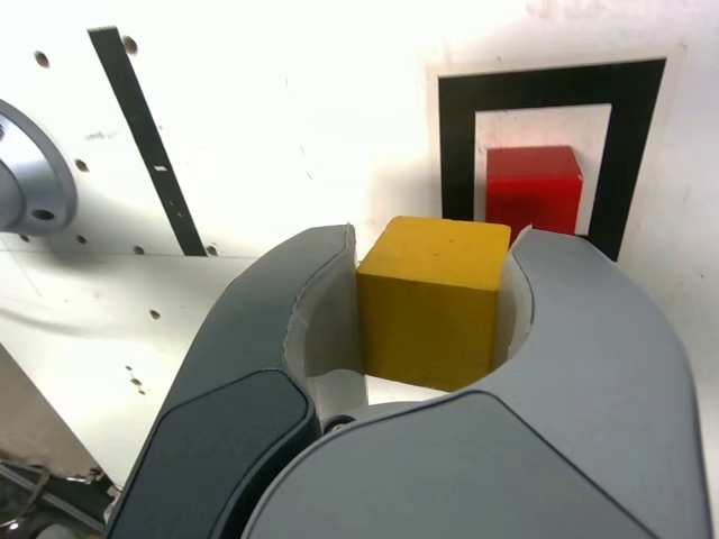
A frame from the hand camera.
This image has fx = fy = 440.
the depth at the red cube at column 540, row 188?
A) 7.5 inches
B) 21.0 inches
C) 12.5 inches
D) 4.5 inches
A)

